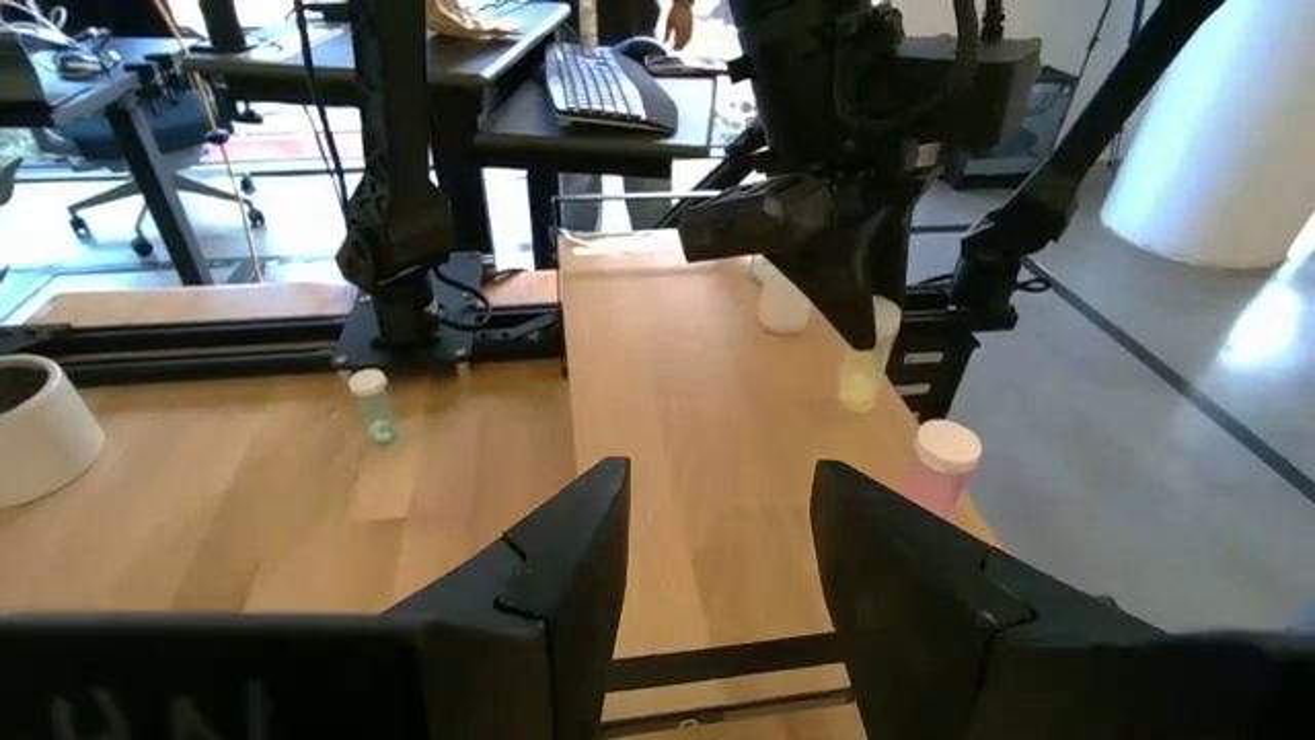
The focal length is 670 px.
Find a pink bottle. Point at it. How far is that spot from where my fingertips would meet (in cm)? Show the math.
Where the fingertips would meet: at (725, 492), depth ≈ 11.0 cm
Pink bottle: at (948, 445), depth ≈ 28.1 cm
Ahead = object depth - fingertip depth = 28.1 - 11.0 = 17.1 cm
Right of the fingertips ≈ 11.0 cm
Down from the fingertips ≈ 1.0 cm
Straight-line distance = sqrt(ahead^2 + right^2 + down^2) = sqrt(17.1^2 + 11.0^2 + 1.0^2) = 20.4 cm
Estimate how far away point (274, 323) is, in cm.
67.0
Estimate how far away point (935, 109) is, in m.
0.26
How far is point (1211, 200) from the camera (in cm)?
264.9
